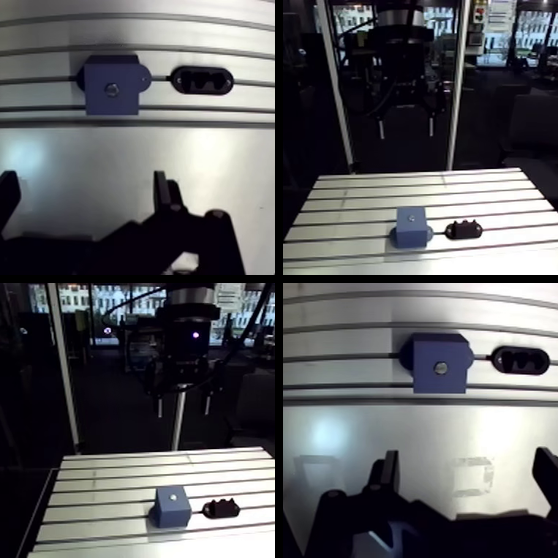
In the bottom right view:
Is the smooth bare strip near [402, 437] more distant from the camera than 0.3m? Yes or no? Yes
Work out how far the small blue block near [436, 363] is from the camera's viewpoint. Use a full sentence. From the lens, the small blue block near [436, 363] is about 37.5cm away.
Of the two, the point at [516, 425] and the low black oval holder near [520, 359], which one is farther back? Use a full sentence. Comparing how far the point at [516, 425] and the low black oval holder near [520, 359] are from the camera, the farther is the point at [516, 425].
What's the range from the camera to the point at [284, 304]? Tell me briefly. The point at [284, 304] appears at a camera distance of 38.7cm.
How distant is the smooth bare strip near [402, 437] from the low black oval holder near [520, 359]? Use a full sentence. The distance separating the low black oval holder near [520, 359] and the smooth bare strip near [402, 437] is roughly 24.2cm.
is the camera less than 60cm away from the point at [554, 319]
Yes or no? Yes
